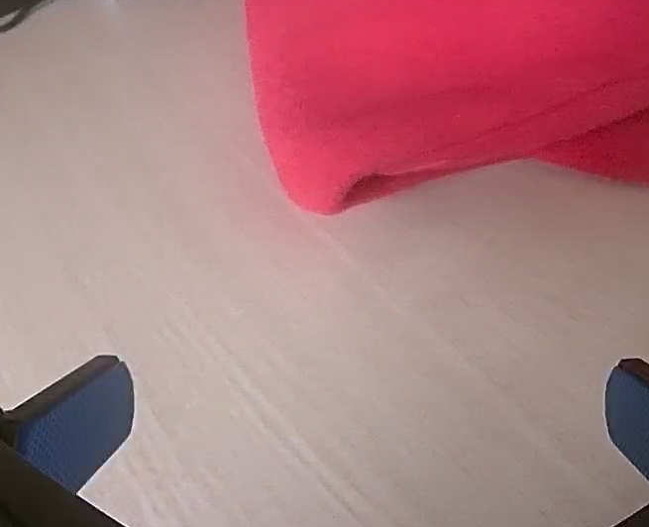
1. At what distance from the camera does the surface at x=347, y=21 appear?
The camera sees the surface at x=347, y=21 at a depth of 11.2 inches.
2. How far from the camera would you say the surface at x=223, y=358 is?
From the lens, the surface at x=223, y=358 is about 9.3 inches away.
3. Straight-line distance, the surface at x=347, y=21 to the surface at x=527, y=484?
The straight-line distance between the surface at x=347, y=21 and the surface at x=527, y=484 is 7.4 inches.
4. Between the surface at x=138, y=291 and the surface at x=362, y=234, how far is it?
The direct distance between the surface at x=362, y=234 and the surface at x=138, y=291 works out to 3.4 inches.
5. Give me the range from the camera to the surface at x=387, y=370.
The range from the camera to the surface at x=387, y=370 is 9.1 inches.
